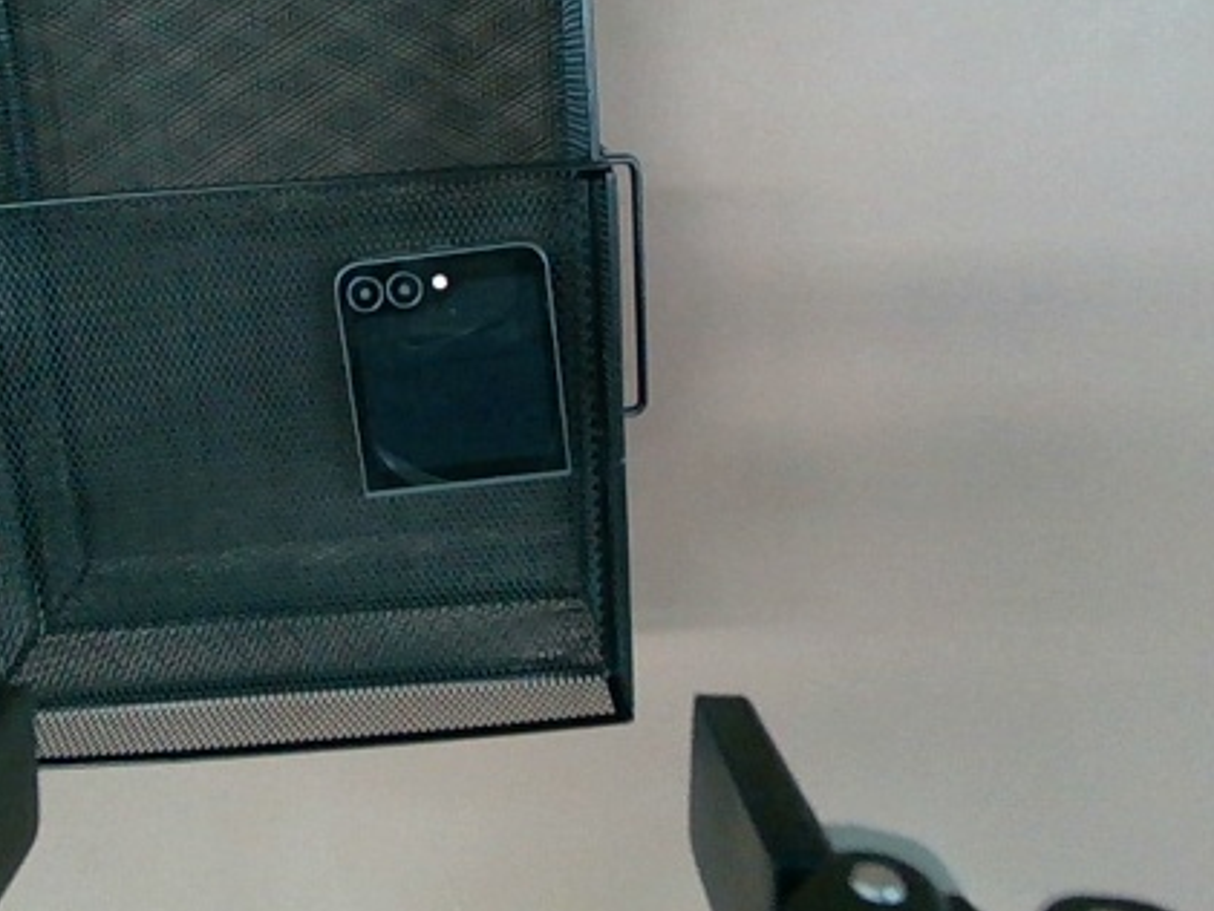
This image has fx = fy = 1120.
Could you tell me the width of the black flip phone?
(1) 332 mm
(2) 72 mm
(3) 154 mm
(4) 33 mm

(2)

Please report the distance between the lens and the black flip phone.
(1) 376 mm
(2) 212 mm
(3) 666 mm
(4) 1182 mm

(1)

